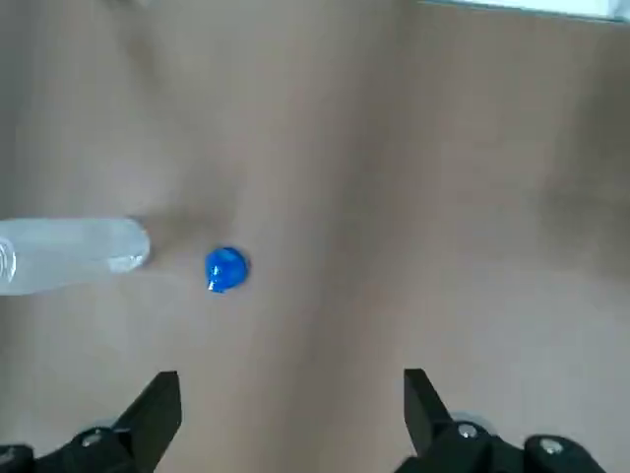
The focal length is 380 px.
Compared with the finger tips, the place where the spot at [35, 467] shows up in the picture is lower.
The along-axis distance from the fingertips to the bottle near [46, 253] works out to 28.4 cm.
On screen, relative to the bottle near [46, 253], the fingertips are lower.
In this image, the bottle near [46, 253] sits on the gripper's left.
